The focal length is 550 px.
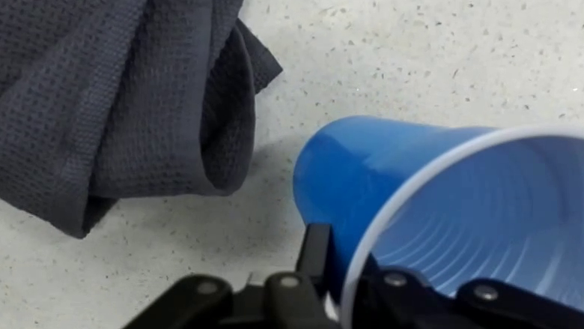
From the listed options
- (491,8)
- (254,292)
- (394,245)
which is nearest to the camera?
(254,292)

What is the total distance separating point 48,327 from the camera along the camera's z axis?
34.4 cm

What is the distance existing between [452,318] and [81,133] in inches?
7.73

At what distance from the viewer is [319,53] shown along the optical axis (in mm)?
293

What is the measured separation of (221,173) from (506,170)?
121 mm

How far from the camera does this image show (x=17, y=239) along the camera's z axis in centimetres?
31.7

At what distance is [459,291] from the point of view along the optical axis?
0.419 ft

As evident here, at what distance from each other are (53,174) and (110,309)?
13.3 cm

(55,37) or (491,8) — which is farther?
(491,8)

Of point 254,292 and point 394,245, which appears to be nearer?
point 254,292

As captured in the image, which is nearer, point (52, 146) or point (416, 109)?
point (52, 146)

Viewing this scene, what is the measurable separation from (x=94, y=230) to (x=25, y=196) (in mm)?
69

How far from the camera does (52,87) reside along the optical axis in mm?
242

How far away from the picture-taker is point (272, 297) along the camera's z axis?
0.12 m

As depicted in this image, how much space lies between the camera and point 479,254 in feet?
0.71

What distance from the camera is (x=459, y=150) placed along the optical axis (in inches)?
5.51

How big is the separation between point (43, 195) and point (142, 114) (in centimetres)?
6.6

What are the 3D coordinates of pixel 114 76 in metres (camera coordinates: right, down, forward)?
(-0.079, -0.040, 0.241)

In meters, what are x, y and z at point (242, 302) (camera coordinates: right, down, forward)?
(-0.011, 0.031, 0.121)

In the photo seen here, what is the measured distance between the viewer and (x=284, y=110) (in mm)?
302

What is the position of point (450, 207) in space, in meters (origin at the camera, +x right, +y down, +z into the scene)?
(0.063, 0.017, 0.228)

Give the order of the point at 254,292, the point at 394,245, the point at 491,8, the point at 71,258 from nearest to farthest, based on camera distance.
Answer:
the point at 254,292 → the point at 394,245 → the point at 491,8 → the point at 71,258

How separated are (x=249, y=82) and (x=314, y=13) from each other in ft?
0.18
